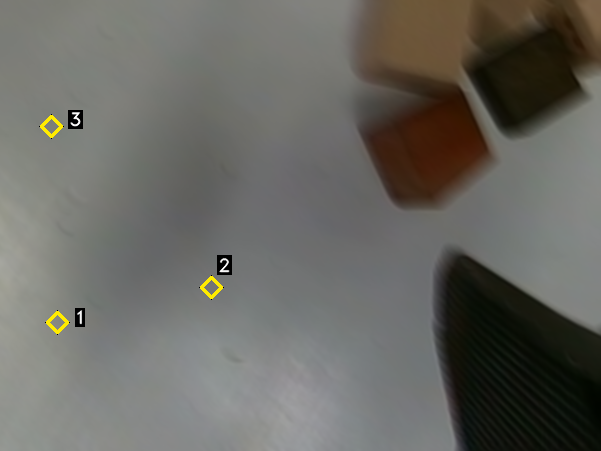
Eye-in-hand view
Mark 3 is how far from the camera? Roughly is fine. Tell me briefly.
Depth: 29 centimetres.

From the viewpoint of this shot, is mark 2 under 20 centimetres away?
No.

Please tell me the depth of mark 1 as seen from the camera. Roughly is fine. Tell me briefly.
I'd estimate 29 centimetres.

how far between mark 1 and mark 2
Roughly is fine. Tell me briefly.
Approximately 5 centimetres.

